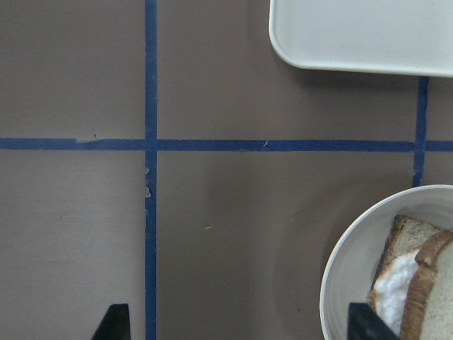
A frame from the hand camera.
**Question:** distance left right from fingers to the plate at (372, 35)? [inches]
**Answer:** It comes to 5.1 in to the right.

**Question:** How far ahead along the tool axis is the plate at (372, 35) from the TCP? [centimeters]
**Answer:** 16.5 cm or so.

